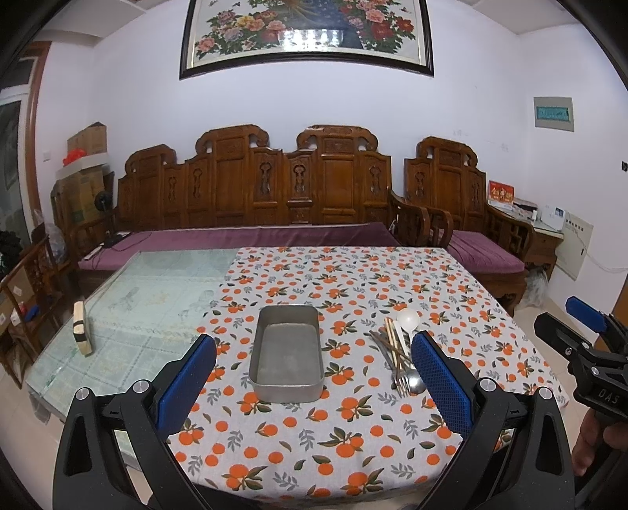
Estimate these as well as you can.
**Question:** Depth to the surface at (441, 228), please.
Options: 54.9 cm | 111.4 cm | 78.2 cm | 38.5 cm
**Answer:** 111.4 cm

**Question:** From this vantage point, how far off is the surface at (257, 357)?
Options: 7.5 cm | 23.9 cm | 42.7 cm | 13.3 cm
**Answer:** 42.7 cm

**Question:** Is it the case that the surface at (493, 324) lies farther from the camera than the surface at (281, 146)?
Options: Yes | No
**Answer:** No

**Question:** What's the straight distance from the surface at (386, 195) over to the surface at (257, 357)?
Options: 339.9 cm | 215.1 cm | 136.1 cm | 86.1 cm
**Answer:** 136.1 cm

**Question:** Determine the distance from the surface at (478, 192) to the surface at (322, 320).
Options: 283.2 cm | 165.4 cm
**Answer:** 165.4 cm

**Question:** What's the distance between the surface at (441, 228) and the surface at (281, 146)?
Options: 63.3 cm | 191.0 cm | 110.0 cm | 331.7 cm
**Answer:** 110.0 cm

**Question:** How much distance separates the camera from the surface at (322, 320)?
Options: 102.5 cm | 55.1 cm | 354.7 cm | 190.7 cm
**Answer:** 55.1 cm

